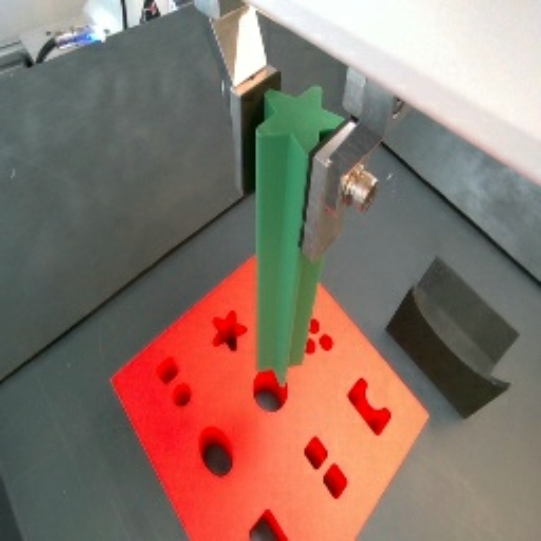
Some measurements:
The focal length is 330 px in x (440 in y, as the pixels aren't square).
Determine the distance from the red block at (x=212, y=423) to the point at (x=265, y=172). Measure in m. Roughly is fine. ~0.23 meters
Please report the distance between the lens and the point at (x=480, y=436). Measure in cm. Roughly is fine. ~38 centimeters
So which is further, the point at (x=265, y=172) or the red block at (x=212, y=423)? the red block at (x=212, y=423)
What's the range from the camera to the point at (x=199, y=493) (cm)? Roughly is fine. ~29 centimeters
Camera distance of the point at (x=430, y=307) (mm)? ~448 millimeters
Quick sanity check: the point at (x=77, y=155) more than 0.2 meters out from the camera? yes
